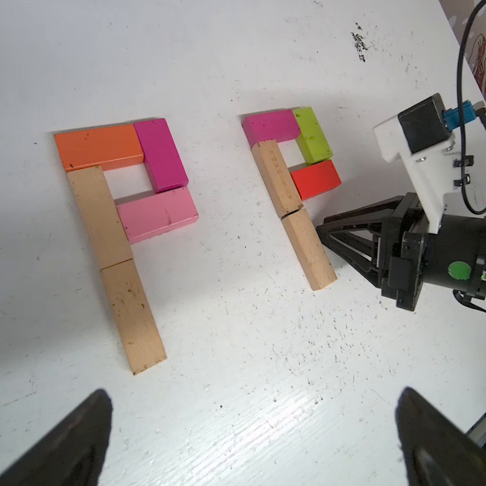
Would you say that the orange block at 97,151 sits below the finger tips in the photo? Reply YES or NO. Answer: NO.
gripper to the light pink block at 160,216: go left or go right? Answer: Left, as far as I can tell.
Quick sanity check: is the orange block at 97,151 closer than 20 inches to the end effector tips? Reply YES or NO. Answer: YES.
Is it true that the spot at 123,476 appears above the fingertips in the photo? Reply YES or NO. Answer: NO.
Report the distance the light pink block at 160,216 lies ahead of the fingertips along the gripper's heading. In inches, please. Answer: About 6.2 inches along the axis.
